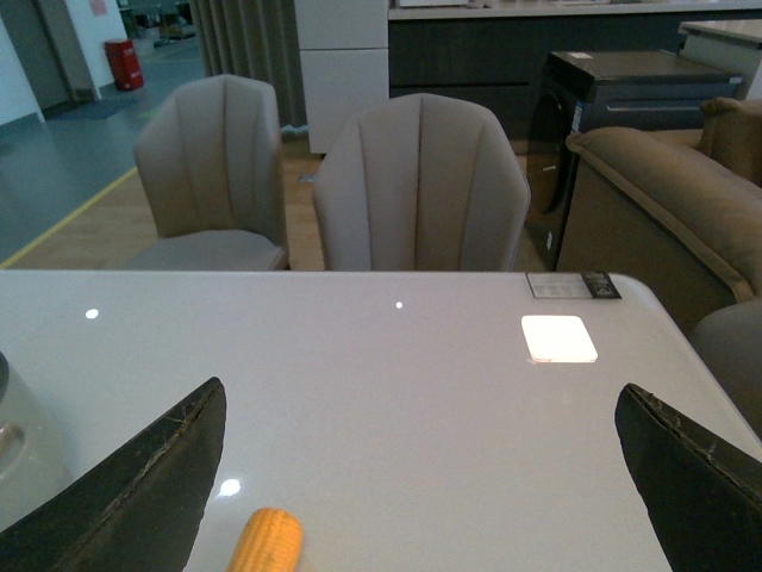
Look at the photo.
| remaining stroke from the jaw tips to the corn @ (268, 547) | 141 millimeters |
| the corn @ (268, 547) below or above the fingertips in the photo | below |
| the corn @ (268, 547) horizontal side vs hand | left |
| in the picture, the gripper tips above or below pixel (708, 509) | above |
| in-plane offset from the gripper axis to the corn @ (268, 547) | 96 millimeters left / 286 millimeters down |
